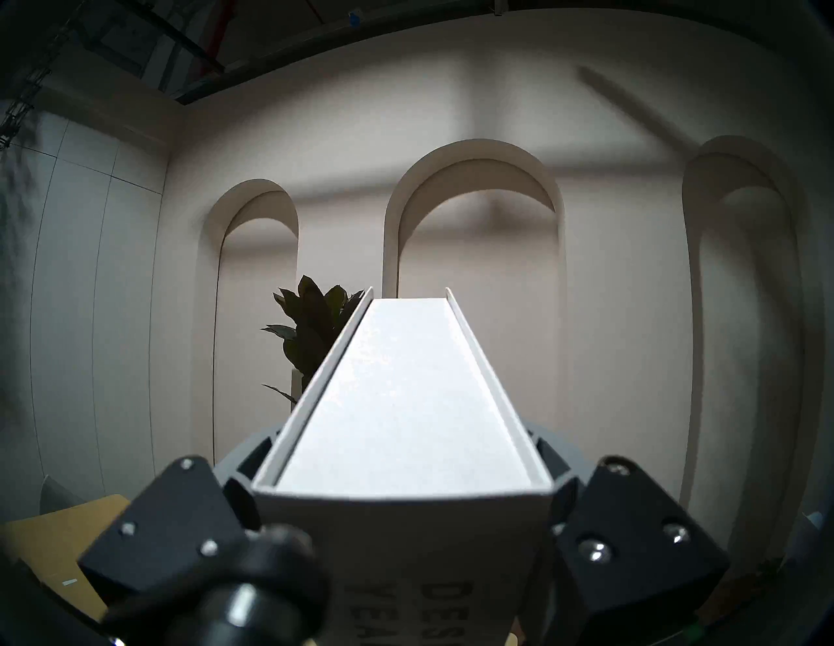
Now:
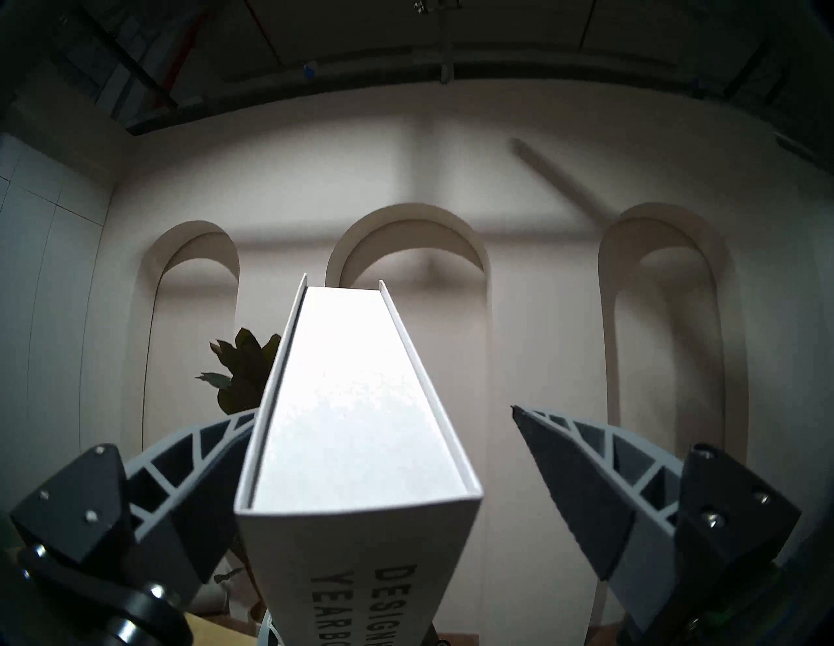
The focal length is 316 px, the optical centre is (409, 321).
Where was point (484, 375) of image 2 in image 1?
[556, 325]
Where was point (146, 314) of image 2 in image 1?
[211, 277]
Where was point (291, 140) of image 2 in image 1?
[341, 88]
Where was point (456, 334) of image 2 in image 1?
[524, 281]
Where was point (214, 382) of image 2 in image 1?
[280, 333]
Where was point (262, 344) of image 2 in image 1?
[324, 292]
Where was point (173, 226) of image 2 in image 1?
[231, 188]
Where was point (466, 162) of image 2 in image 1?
[530, 93]
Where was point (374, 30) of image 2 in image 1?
out of view
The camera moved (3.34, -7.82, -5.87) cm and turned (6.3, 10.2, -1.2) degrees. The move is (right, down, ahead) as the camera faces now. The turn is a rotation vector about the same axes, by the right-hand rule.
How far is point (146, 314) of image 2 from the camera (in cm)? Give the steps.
In image 1: (211, 277)
Lens distortion: too large to triangulate
Depth ≈ 180.8 cm
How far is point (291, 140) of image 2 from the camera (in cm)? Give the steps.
In image 1: (341, 88)
Lens distortion: too large to triangulate
Depth ≈ 172.8 cm
